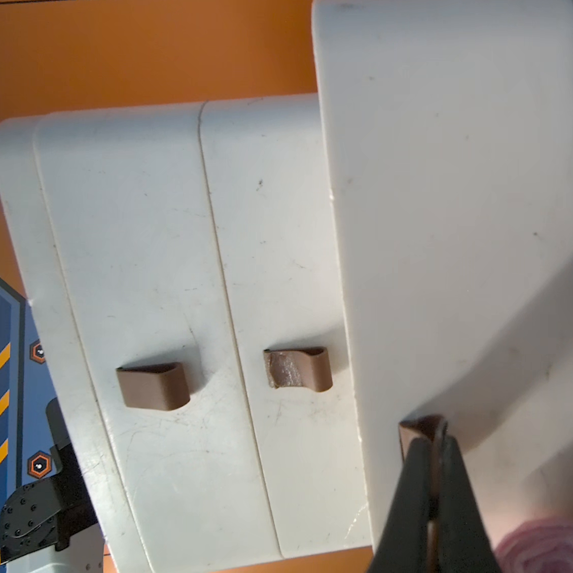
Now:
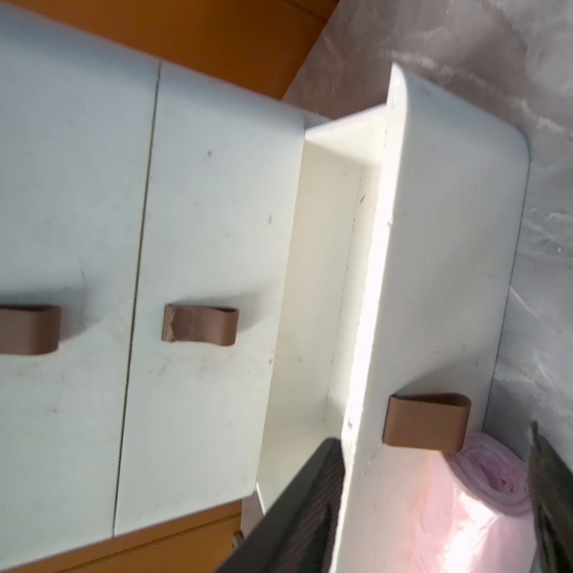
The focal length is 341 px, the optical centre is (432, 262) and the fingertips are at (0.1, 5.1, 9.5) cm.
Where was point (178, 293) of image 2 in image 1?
[271, 337]
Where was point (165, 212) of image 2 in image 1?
[238, 257]
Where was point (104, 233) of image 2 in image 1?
[196, 290]
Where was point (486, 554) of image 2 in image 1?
out of view
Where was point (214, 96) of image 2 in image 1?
[251, 118]
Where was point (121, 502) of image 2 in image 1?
[279, 533]
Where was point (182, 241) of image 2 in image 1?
[260, 284]
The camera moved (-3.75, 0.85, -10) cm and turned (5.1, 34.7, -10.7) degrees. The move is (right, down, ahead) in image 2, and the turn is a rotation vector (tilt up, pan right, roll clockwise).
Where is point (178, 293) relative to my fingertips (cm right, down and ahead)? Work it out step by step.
Match in image 1: (271, 337)
Lens distortion: small
Corrected for the turn = (271, 337) rotated by (-5.1, -34.7, 10.7) degrees = (-208, 359)
Disparity in x = -208 − 178 = -386 px
Pixels from centre = -208 − 432 = -640 px
Depth = (focal length × move right − pixels from centre × move ahead) / disparity = (341 × (-3.75) − (-640) × (-10)) / (-386) = (-1278.75 − 6400) / (-386) = -7678.75 / (-386) = 19.9 cm
Right of the camera = (x − centre x) × depth / focal length = (178 − 432) × 19.9 / 341 = -14.8 cm
Down from the camera = (y − centre y) × depth / focal length = (293 − 262) × 19.9 / 341 = 1.8 cm
Offset = (right, down, depth) − fingertips = (-14.8, 1.8, 19.9) − (0.1, 5.1, 9.5) = (-14.9, -3.3, 10.4) cm
Between the fingers? no
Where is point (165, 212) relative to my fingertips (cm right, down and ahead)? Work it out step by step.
Match in image 1: (238, 257)
Lens distortion: small
Corrected for the turn = (238, 257) rotated by (-5.1, -34.7, 10.7) degrees = (-264, 194)
Disparity in x = -264 − 165 = -429 px
Pixels from centre = -264 − 432 = -696 px
Depth = (focal length × move right − pixels from centre × move ahead) / disparity = (341 × (-3.75) − (-696) × (-10)) / (-429) = (-1278.75 − 6960) / (-429) = -8238.75 / (-429) = 19.2 cm
Right of the camera ≈ -15.0 cm
Down from the camera ≈ -2.6 cm
Offset = (right, down, depth) − fingertips = (-15.0, -2.6, 19.2) − (0.1, 5.1, 9.5) = (-15.1, -7.7, 9.7) cm
Between the fingers? no
